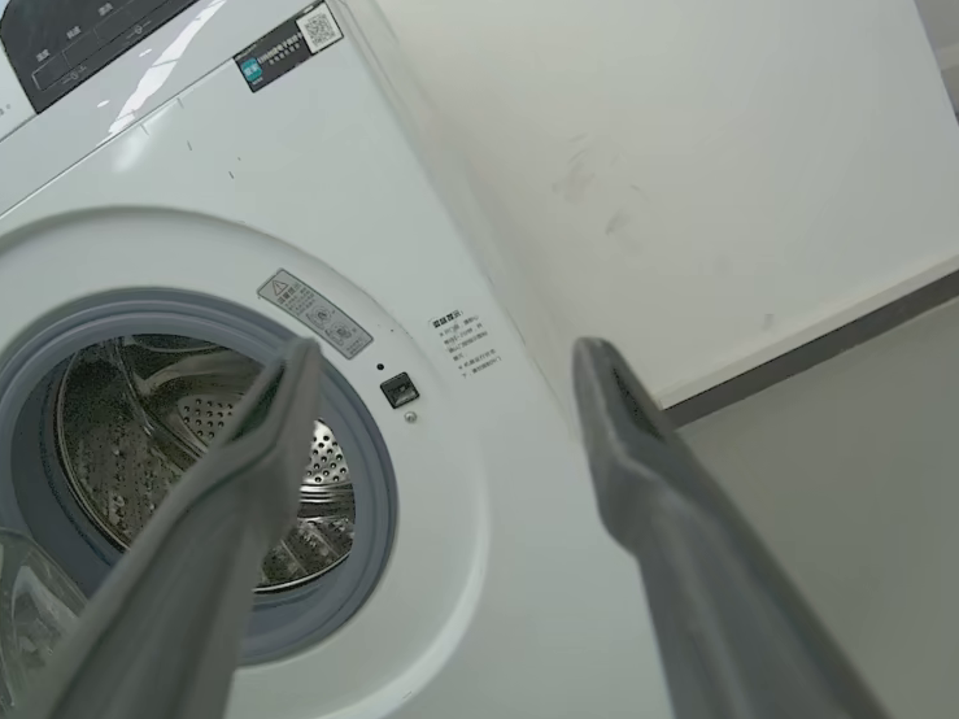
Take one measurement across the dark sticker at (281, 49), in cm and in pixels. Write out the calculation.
Real size ≈ 6.6 cm
Opposite edges: (242, 74), (334, 17)
Size in pixels = sqrt((334 - 242)^2 + (74 - 17)^2) = 108 px
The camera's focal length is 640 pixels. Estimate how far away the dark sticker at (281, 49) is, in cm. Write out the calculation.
Depth = focal length * real size / size in pixels = 640 * 6.6 / 108 = 39.1 cm
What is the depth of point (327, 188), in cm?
41.1
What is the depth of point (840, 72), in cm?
92.8
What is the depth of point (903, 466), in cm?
78.6
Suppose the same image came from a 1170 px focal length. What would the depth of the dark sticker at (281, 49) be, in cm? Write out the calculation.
Depth = focal length * real size / size in pixels = 1170 * 6.6 / 108 = 71.5 cm
